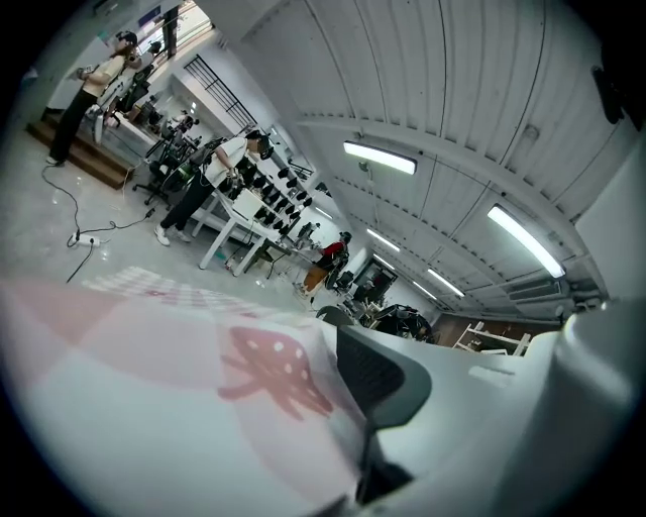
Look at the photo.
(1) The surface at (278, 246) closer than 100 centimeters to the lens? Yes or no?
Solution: No.
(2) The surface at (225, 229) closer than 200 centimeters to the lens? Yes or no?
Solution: Yes.
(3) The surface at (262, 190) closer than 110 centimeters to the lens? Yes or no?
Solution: No.
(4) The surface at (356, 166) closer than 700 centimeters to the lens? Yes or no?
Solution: Yes.
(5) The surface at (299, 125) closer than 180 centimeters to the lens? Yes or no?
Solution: No.
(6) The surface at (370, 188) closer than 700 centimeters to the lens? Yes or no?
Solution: Yes.
